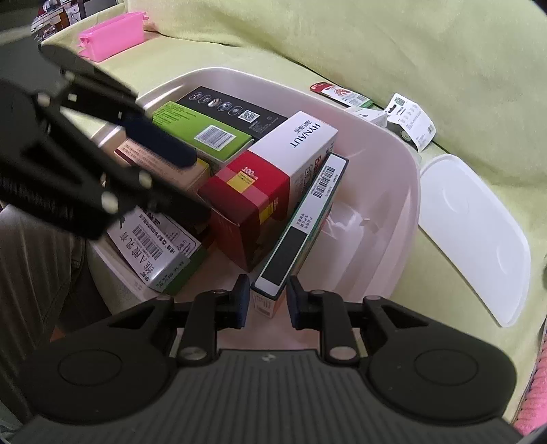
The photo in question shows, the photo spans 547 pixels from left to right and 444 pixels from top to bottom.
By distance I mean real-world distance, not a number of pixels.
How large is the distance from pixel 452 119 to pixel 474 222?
0.619 feet

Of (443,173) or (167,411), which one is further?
(443,173)

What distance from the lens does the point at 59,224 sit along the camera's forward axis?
6.4 centimetres

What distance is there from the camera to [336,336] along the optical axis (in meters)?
0.065

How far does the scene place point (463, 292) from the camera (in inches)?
9.74

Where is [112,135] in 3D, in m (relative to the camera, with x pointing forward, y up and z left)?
(0.220, 0.086, 0.161)

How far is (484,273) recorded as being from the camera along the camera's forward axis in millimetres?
259

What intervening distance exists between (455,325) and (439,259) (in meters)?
0.089

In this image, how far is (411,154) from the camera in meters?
0.193

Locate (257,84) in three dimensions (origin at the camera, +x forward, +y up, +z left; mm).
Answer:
(247, 144, 11)

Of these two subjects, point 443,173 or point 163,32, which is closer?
point 443,173

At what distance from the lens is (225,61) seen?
1.801ft

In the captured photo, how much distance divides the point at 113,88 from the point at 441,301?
1.238 ft

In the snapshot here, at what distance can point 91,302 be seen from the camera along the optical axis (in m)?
0.242

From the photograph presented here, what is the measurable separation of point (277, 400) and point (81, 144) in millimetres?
103

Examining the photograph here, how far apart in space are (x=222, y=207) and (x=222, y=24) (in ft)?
2.249

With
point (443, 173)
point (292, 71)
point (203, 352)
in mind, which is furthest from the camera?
point (292, 71)

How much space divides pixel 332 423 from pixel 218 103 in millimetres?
272

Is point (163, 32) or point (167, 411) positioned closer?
point (167, 411)

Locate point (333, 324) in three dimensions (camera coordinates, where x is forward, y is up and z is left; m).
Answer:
(0.072, -0.033, -0.020)

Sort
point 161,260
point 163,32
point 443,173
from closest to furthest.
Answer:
1. point 161,260
2. point 443,173
3. point 163,32

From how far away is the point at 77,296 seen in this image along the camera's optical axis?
24.4 centimetres

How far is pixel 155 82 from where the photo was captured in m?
0.490
